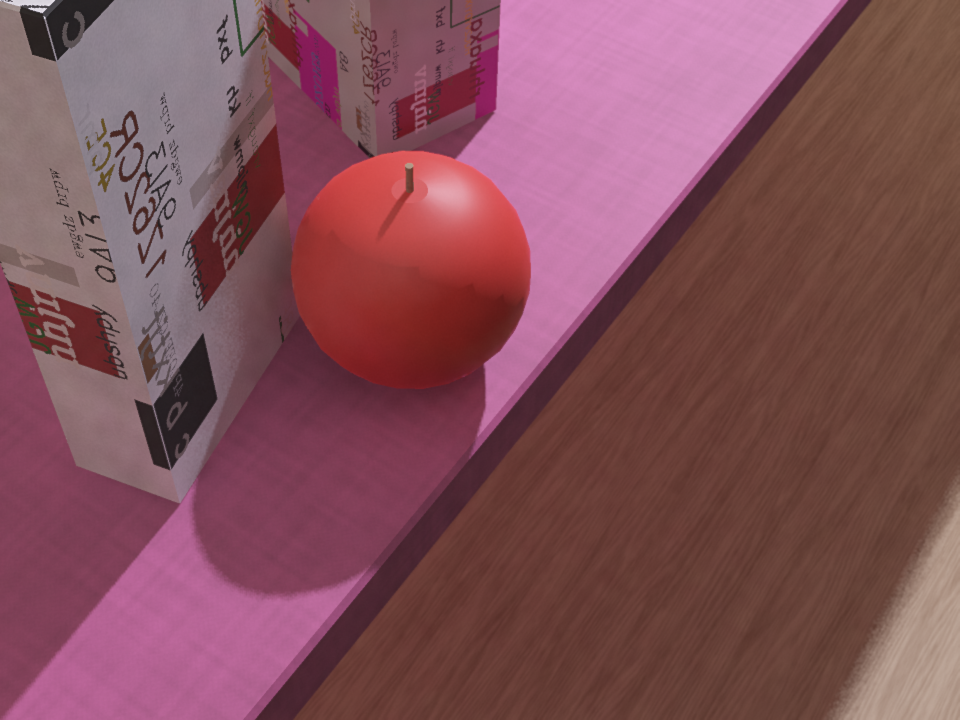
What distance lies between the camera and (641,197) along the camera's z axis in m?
0.513

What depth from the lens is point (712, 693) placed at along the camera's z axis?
1.246 metres

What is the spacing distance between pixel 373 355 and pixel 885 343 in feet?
3.970

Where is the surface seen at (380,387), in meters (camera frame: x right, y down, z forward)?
(-0.034, 0.009, 0.453)

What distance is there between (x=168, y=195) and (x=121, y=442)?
0.091m

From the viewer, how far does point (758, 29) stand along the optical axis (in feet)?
1.904

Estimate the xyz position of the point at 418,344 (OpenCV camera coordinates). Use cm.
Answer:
(-1.9, -0.5, 40.8)

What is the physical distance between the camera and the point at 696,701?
1241 mm

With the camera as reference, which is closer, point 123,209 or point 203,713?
point 123,209

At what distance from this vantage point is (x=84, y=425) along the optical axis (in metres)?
0.406

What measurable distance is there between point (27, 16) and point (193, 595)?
189mm

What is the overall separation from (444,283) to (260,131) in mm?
70

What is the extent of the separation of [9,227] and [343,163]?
19.8cm

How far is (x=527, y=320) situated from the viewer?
47.3cm

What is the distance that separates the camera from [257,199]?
0.406 meters

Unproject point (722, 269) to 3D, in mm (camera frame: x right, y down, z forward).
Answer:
(287, -107, 1584)

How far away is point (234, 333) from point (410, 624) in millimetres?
902

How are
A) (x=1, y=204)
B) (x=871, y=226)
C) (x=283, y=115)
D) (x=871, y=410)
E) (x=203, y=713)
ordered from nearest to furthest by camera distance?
(x=1, y=204) → (x=203, y=713) → (x=283, y=115) → (x=871, y=410) → (x=871, y=226)

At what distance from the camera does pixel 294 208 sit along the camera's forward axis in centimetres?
50.5

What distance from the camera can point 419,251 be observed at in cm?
40.1

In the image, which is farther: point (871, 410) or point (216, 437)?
point (871, 410)

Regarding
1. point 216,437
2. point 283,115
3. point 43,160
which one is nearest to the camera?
point 43,160

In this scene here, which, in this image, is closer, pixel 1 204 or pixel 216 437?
pixel 1 204
